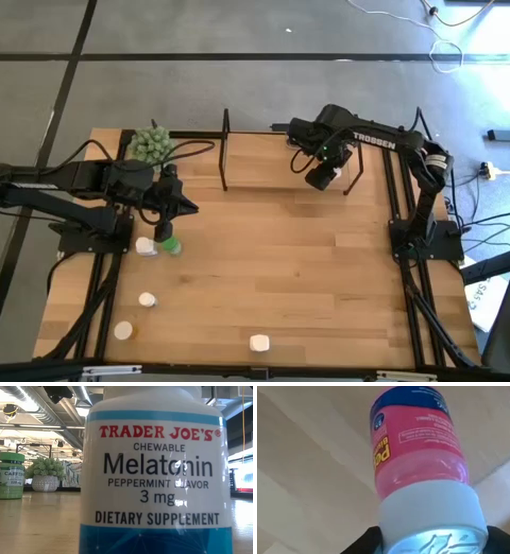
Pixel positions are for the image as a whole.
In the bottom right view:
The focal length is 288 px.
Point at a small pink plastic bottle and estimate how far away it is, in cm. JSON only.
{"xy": [416, 434], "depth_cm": 10.2}
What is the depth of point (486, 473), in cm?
23.6
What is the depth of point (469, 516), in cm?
8.9
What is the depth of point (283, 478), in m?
0.21
